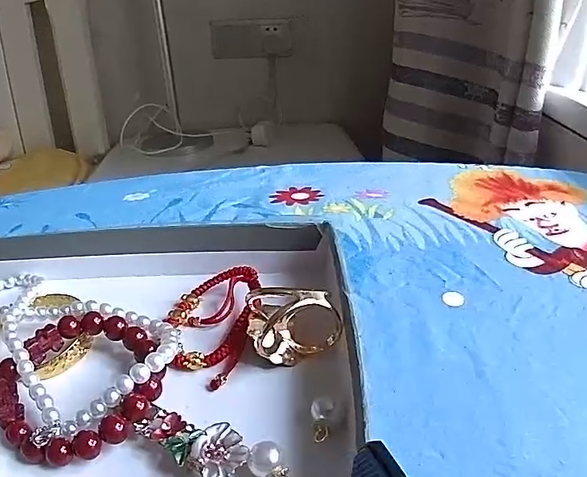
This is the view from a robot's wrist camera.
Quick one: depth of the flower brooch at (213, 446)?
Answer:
15.7 cm
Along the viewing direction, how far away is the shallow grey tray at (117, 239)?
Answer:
26.9 cm
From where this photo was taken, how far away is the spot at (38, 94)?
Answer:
98.2 cm
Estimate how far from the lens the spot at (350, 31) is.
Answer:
104.3 cm
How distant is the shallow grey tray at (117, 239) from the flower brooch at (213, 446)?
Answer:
15.2 cm
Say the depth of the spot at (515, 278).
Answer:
28.6 cm
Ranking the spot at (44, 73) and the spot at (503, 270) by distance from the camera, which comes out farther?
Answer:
the spot at (44, 73)
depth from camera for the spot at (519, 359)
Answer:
22.2 cm
